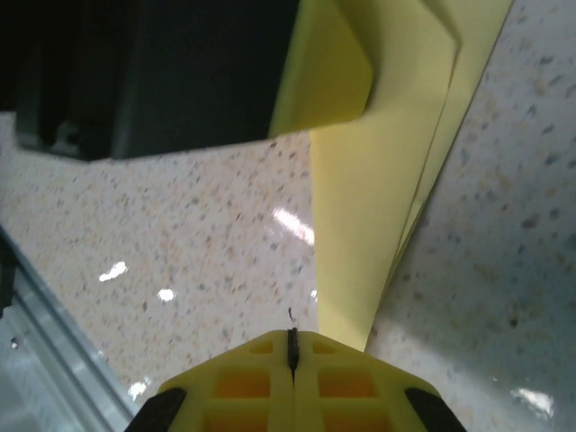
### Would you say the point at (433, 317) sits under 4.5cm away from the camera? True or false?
false

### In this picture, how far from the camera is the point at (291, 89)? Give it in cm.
8cm

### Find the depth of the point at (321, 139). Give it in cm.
12cm

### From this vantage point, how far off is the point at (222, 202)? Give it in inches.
6in

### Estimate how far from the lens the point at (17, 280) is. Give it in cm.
28cm

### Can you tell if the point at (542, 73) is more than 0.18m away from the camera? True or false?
false

